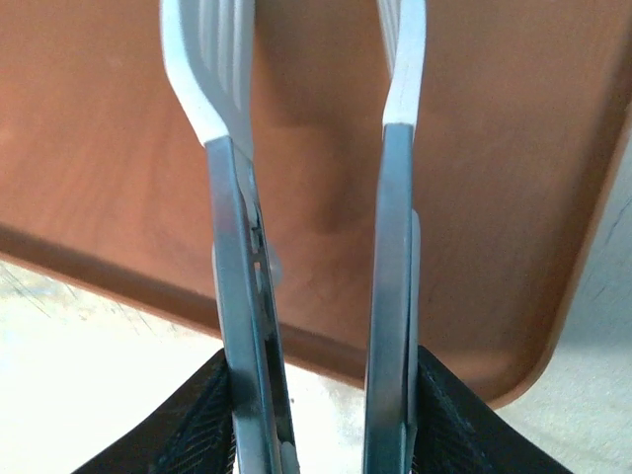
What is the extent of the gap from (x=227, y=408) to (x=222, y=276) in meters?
0.03

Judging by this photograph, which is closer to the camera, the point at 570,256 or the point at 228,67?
the point at 228,67

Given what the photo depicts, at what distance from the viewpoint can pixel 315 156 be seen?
0.482 ft

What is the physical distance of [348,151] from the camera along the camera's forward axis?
146 mm

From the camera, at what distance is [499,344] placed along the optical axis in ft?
0.47

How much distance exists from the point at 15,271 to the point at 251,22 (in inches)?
5.46

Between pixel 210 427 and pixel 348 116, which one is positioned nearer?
pixel 210 427

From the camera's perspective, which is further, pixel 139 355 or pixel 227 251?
pixel 139 355

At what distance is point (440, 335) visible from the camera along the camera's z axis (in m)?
0.14

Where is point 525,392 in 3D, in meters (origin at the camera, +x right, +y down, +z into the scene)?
(0.079, 0.059, 0.144)

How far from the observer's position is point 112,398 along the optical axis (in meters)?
0.16

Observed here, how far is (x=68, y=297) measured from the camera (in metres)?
0.16

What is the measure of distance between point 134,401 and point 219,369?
0.10 meters

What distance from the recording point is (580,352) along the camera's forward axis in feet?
0.47

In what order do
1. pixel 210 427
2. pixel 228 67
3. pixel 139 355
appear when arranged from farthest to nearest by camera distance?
pixel 139 355 → pixel 228 67 → pixel 210 427

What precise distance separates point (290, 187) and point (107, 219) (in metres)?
0.07

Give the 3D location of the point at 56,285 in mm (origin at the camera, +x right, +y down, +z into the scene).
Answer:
(-107, 21, 158)

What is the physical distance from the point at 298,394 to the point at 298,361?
0.02 metres

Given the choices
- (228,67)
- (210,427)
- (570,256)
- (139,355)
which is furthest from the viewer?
(139,355)

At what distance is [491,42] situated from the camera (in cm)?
14.3

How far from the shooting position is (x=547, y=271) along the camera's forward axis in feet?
0.46

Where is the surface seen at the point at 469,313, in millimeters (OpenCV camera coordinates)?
(57, 29, 143)

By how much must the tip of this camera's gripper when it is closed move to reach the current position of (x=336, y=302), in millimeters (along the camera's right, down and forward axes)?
(6, -7, 50)

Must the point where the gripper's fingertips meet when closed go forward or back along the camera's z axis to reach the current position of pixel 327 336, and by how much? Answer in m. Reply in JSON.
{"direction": "forward", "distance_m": 0.050}

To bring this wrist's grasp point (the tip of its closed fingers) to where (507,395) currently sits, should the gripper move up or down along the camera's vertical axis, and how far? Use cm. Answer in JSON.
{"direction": "down", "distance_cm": 2.2}

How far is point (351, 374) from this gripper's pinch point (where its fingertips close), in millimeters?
50

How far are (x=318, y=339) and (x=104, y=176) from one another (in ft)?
0.35
